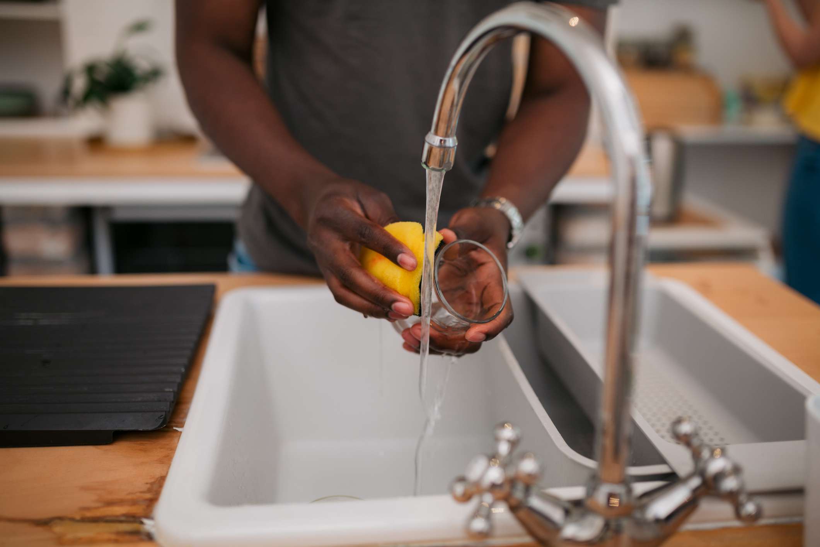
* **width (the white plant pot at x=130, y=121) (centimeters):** 12.5
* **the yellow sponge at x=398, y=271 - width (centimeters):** 6.4
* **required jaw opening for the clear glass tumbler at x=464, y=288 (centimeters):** 7.6
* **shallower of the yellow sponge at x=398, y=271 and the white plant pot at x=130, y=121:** yellow sponge
